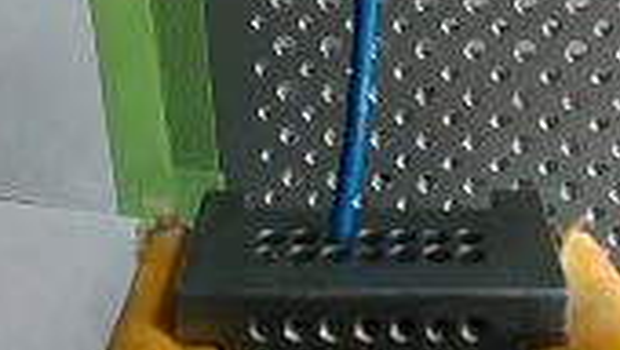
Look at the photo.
distance camera to the surface at (x=52, y=133): 0.499 m
the surface at (x=5, y=85) distance from viewpoint: 0.495 m
real distance the surface at (x=52, y=133) to the surface at (x=552, y=52): 0.225 m
closer: the surface at (x=78, y=246) or the surface at (x=552, y=52): the surface at (x=552, y=52)
